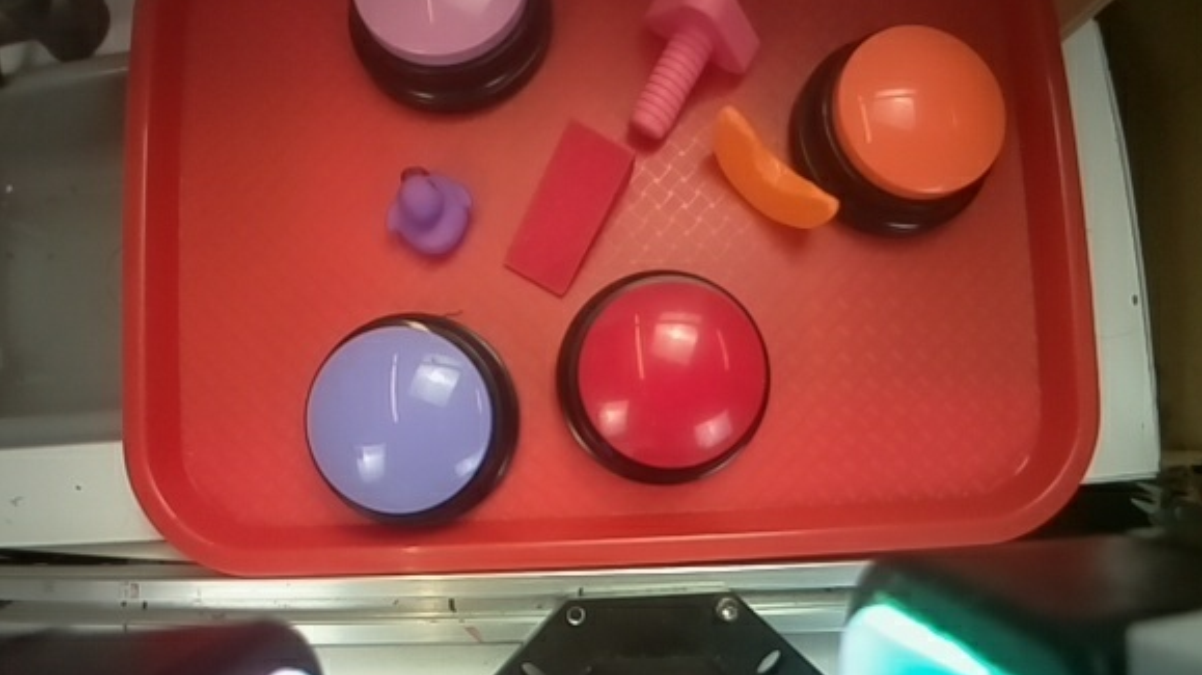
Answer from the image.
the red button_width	8.2 centimetres
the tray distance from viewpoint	29.1 centimetres
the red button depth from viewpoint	25.9 centimetres
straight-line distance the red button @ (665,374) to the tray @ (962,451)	13.9 centimetres
